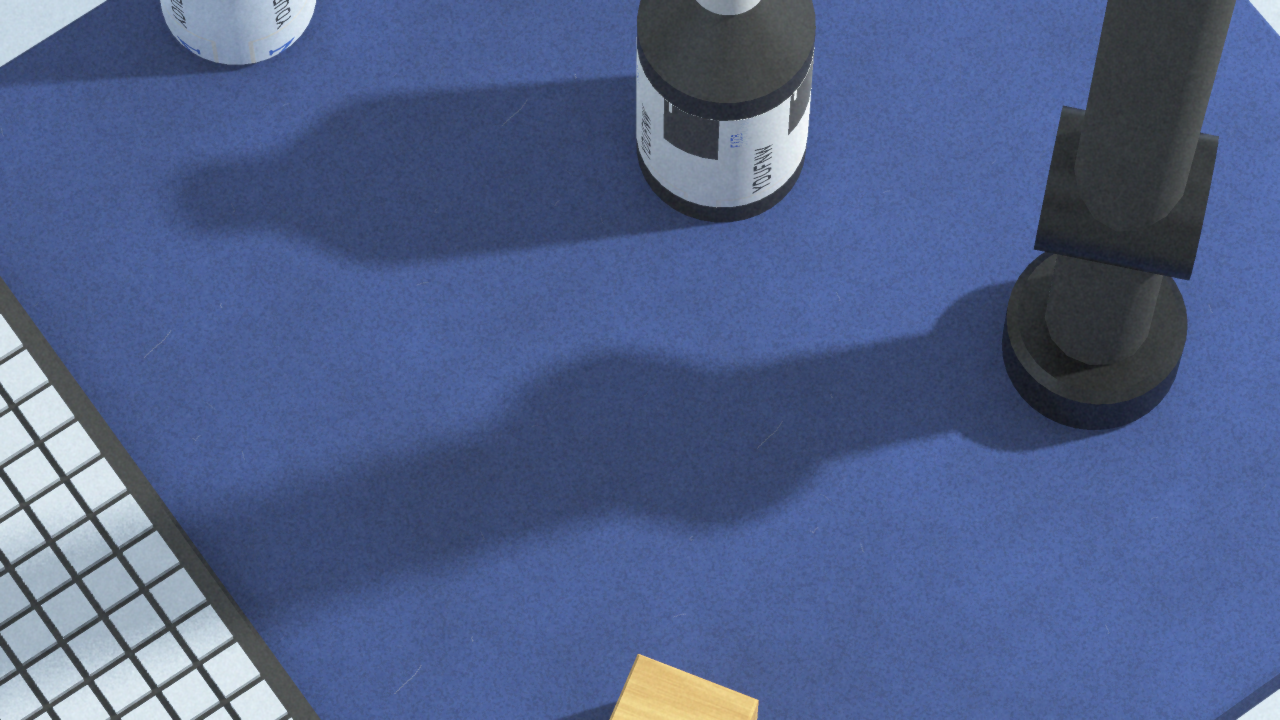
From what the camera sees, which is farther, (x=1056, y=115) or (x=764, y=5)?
(x=1056, y=115)

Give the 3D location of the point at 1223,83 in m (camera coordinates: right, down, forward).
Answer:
(0.241, -0.114, 1.995)

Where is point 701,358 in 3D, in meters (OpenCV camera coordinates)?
(0.025, -0.001, 1.946)

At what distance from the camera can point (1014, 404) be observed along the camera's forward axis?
1.938 meters

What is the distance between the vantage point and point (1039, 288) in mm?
1920

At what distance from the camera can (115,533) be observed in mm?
1898

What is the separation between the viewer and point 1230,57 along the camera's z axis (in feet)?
6.559

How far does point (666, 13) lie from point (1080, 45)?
22.0 cm

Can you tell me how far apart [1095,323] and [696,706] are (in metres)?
0.216

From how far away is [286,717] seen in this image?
6.139 feet

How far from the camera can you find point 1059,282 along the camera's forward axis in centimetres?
186.8

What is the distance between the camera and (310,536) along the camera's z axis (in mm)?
1915

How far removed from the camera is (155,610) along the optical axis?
74.34 inches

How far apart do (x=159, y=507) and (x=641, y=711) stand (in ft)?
0.709

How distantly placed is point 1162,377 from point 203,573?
15.19 inches

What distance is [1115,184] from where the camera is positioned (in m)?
1.740

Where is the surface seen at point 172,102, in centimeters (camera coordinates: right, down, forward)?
(-19.3, -10.6, 199.0)

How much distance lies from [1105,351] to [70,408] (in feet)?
1.348

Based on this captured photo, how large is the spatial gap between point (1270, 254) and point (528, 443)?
31.2 centimetres
